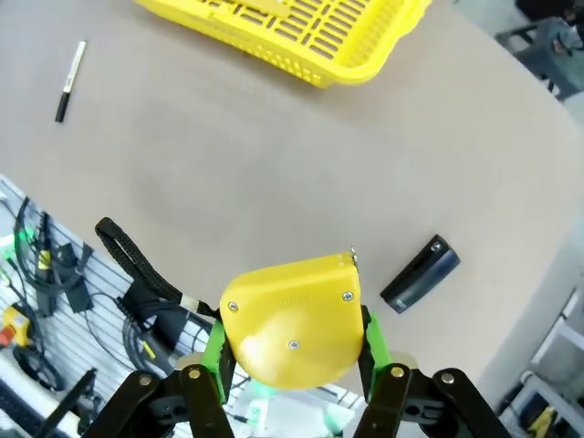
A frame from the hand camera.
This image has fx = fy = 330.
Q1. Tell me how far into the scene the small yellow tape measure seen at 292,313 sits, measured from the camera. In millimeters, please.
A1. 119 mm

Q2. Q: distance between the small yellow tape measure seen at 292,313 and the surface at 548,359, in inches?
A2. 84.6 in

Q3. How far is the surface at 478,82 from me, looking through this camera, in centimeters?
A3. 40.2 cm

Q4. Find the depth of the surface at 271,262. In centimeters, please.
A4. 44.7 cm

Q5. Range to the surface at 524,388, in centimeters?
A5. 136.5 cm

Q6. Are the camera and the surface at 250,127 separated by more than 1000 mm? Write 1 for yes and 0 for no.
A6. 0

